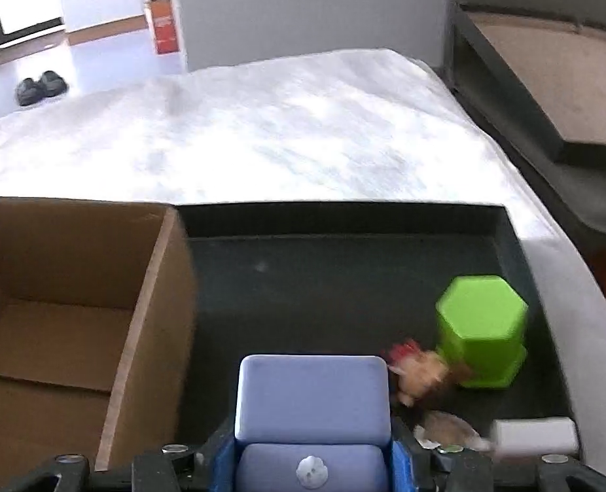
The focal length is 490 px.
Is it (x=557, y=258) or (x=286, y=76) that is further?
(x=286, y=76)

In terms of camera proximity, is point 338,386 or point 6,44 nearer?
point 338,386

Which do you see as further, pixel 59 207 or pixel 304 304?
pixel 304 304

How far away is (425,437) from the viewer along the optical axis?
234 mm

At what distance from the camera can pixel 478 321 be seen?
253 mm

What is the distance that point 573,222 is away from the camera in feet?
1.422

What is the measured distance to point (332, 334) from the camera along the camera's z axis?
0.307m

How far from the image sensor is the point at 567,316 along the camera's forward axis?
30.5 cm

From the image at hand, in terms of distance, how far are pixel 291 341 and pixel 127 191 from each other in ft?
0.839

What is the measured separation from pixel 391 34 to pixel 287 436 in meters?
1.656

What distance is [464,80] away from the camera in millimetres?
684

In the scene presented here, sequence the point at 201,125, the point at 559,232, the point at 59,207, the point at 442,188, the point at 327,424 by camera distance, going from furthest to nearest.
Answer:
the point at 201,125 > the point at 442,188 > the point at 559,232 > the point at 59,207 > the point at 327,424

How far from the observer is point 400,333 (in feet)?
0.999

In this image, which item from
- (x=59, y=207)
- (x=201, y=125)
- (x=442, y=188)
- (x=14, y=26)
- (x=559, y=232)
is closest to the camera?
(x=59, y=207)

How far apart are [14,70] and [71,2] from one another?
47.5 centimetres

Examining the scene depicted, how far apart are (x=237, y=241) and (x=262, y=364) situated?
0.839 feet

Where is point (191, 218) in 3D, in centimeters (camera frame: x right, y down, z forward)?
(-8.5, -2.2, 36.8)

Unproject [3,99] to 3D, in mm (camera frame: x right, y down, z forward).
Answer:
(-1393, -734, 1912)

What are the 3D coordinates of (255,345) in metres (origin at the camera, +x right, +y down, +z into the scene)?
(-0.030, 0.062, 0.305)

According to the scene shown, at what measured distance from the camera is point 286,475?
0.346 ft

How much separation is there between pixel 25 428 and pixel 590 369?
362mm

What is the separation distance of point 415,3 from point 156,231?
1519 millimetres

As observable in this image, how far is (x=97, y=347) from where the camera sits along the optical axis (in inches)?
11.53
